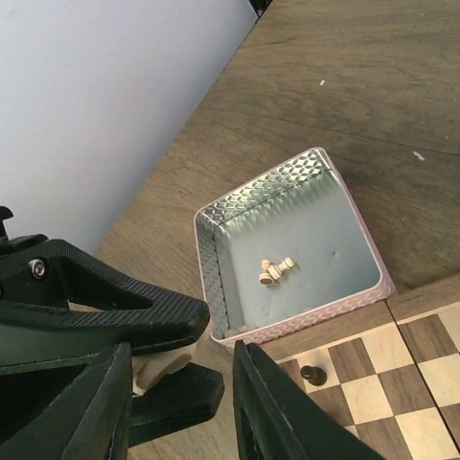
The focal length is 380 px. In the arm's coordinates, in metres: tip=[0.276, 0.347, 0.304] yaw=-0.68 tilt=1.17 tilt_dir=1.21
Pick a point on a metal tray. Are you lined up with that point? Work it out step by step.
Metal tray: pixel (208, 251)
Spot straight below the gripper: (212, 377)
Gap right in the picture ≈ -0.149 m
Gap up in the picture ≈ 0.223 m
Picture right, in the arm's axes = (cos(yaw), sin(yaw)) = (cos(-0.68), sin(-0.68)) = (0.778, -0.629)
Picture up, in the arm's axes = (-sin(yaw), cos(yaw)) = (0.629, 0.778)
Move = gap right × picture right + gap up × picture up = -0.149 × (0.778, -0.629) + 0.223 × (0.629, 0.778) = (0.024, 0.267) m
New position = tip + move = (0.276, 0.347) + (0.024, 0.267) = (0.300, 0.614) m
Distance to move = √(0.024² + 0.267²) = 0.268 m
Lined up (within 0.02 m)? 0.268 ≥ 0.02, so no
